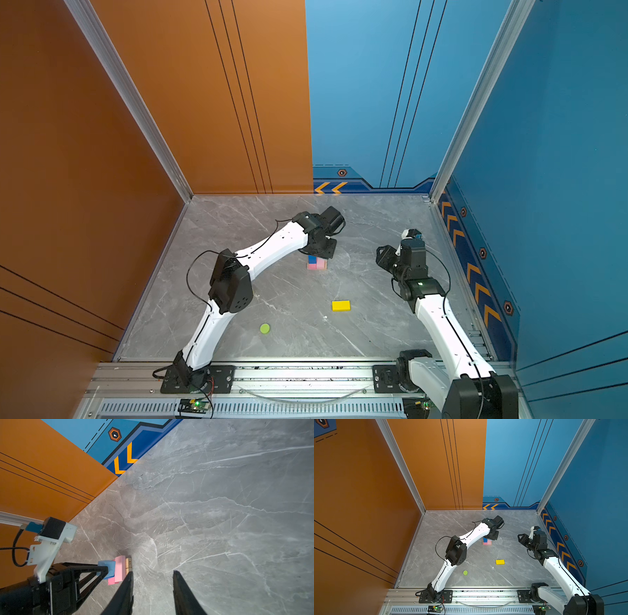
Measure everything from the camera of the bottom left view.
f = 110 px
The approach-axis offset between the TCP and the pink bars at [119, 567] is 14.6 cm.
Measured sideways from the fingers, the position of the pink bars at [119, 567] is 8.9 cm to the left.
